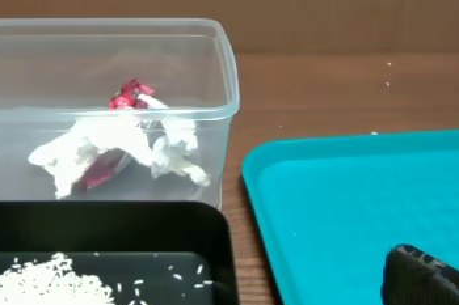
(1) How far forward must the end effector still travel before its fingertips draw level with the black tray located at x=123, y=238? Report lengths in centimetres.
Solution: 15.7 cm
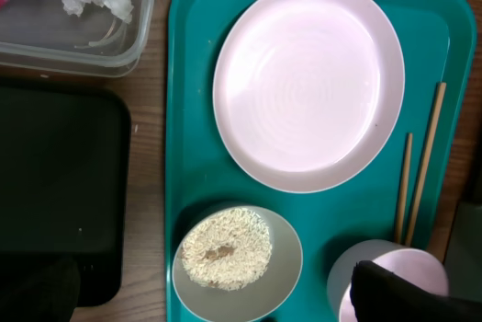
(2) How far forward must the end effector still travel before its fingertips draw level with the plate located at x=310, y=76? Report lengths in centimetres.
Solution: 21.8 cm
